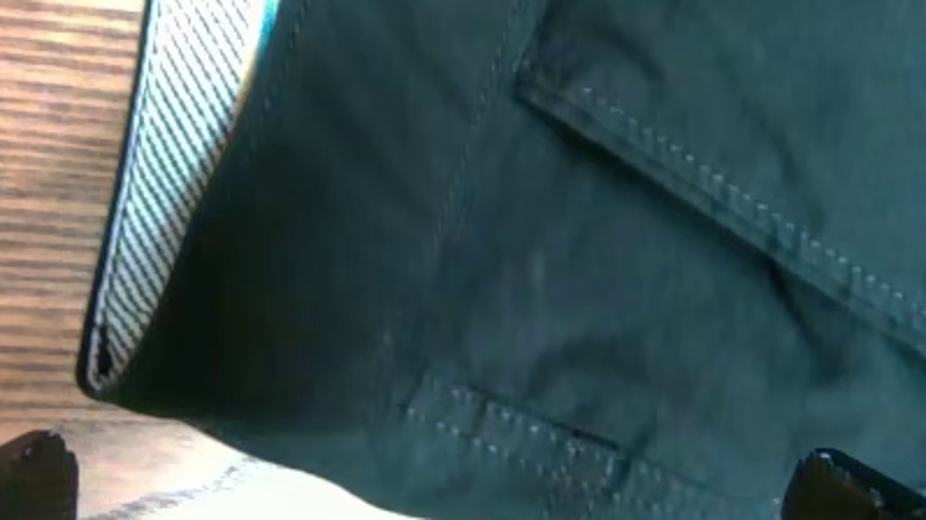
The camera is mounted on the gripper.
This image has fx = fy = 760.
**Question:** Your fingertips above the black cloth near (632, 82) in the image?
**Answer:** No.

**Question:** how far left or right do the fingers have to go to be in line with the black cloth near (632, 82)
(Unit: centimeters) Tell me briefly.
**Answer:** 4 cm to the right or so.

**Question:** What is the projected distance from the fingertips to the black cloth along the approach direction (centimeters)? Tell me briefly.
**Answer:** Around 6 cm forward.

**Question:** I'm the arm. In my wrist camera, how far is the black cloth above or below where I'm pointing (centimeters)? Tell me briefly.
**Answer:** Go 3 cm up.

